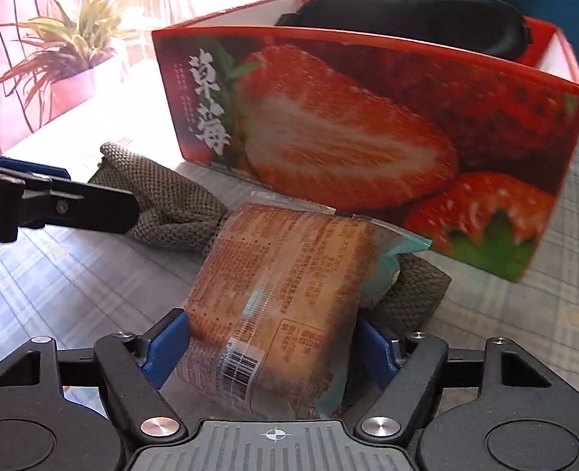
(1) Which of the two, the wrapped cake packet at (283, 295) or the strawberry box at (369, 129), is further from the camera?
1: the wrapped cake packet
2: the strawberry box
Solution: 2: the strawberry box
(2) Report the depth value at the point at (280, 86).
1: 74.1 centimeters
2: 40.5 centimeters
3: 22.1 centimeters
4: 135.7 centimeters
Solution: 3: 22.1 centimeters
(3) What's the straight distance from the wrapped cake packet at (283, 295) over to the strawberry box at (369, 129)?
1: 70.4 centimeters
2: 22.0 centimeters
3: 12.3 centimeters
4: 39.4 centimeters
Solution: 3: 12.3 centimeters
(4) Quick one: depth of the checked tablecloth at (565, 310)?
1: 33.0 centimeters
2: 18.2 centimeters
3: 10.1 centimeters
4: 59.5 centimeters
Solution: 2: 18.2 centimeters
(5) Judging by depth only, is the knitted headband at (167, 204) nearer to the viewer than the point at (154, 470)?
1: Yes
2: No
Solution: 2: No
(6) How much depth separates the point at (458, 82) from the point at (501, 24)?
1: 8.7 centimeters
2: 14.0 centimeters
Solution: 1: 8.7 centimeters
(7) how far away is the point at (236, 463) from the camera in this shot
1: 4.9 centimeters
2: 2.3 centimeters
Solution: 1: 4.9 centimeters
